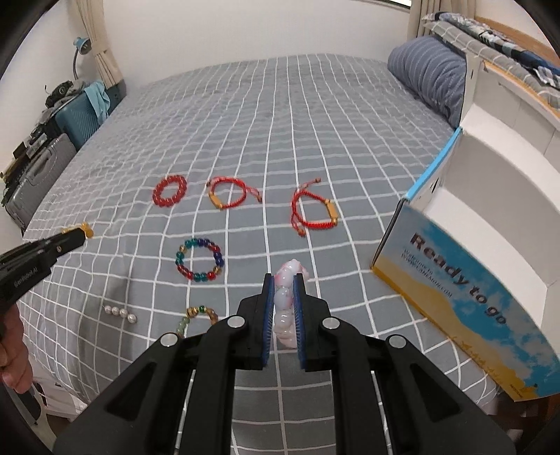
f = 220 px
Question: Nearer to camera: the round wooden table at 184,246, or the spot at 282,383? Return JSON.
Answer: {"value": null}

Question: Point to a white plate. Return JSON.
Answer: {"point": null}

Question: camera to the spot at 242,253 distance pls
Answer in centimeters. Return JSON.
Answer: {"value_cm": 24.7}

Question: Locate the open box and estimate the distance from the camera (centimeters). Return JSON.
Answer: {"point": [455, 280], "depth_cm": 13.3}

